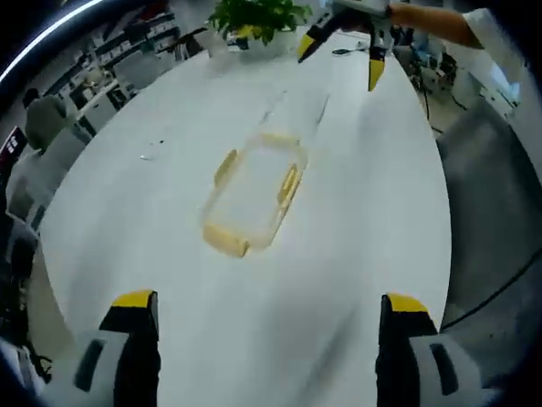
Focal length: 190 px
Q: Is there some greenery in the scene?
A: Yes, there is a leafy green plant at the far side of the table.
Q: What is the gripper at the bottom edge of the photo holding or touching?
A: Nothing.
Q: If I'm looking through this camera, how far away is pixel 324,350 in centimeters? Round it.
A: 16 cm
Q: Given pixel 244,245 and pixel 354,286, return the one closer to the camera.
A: Pixel 354,286
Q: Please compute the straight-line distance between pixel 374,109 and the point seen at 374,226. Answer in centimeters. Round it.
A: 29 cm
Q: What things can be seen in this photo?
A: A white table with a clear container with yellowish clips, a green plant, gripper fingers with yellow tips, a person's arm, and chairs and shelves in the background.
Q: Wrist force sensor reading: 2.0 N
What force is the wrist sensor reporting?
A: 2.0 N
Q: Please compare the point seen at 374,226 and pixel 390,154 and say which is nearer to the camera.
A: The point seen at 374,226
